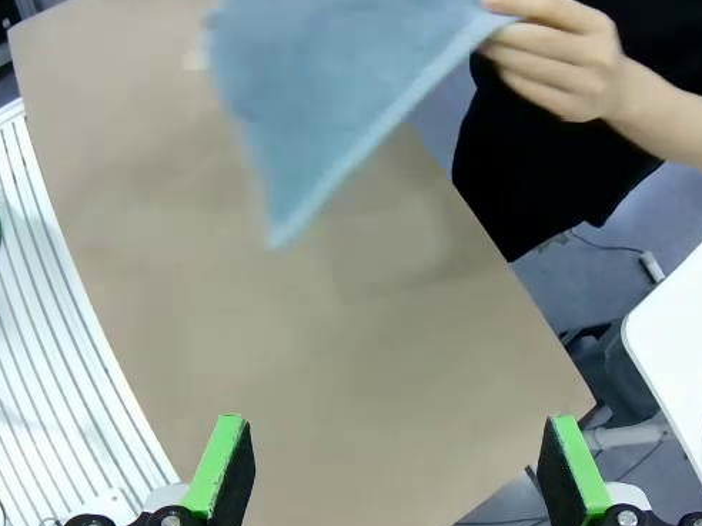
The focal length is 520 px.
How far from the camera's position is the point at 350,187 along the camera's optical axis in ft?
2.70

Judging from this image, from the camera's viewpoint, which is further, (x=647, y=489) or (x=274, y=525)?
(x=647, y=489)

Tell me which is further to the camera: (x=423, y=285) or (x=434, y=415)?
(x=423, y=285)

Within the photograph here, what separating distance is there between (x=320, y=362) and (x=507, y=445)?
30.4cm

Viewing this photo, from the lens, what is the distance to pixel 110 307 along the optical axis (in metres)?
0.69

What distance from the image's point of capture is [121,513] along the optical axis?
69.1cm

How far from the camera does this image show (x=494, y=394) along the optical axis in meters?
0.74

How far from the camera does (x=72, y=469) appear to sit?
71.0 centimetres

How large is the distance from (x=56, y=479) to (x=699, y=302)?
1.24m

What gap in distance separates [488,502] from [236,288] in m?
1.27

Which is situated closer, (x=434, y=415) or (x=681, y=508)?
(x=434, y=415)

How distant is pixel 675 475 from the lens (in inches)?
65.06

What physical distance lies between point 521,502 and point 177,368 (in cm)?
137.0

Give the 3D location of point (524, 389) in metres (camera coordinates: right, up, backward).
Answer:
(0.266, -0.194, -0.748)

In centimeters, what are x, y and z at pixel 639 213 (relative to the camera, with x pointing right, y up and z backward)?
(130.0, 24.2, -208.5)

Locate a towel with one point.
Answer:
(328, 60)

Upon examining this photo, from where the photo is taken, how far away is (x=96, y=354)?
78.8 cm

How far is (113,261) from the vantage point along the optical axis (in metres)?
0.71
